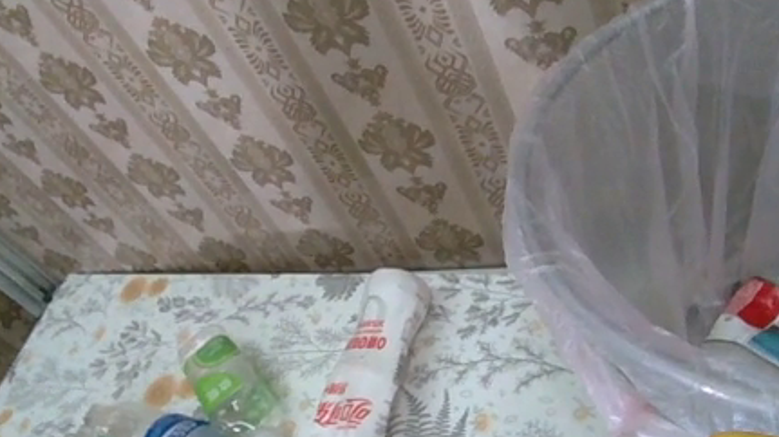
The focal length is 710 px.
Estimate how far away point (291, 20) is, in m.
0.528
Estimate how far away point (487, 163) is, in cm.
59.0
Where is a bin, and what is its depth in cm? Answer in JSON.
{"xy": [718, 139], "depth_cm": 43.4}
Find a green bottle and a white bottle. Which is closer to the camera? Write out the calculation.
Green bottle: pixel (239, 403), depth ≈ 64.2 cm
White bottle: pixel (353, 410), depth ≈ 57.9 cm
Compare the depths: 57.9 < 64.2
Closer to the camera: white bottle
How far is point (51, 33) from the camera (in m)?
0.610
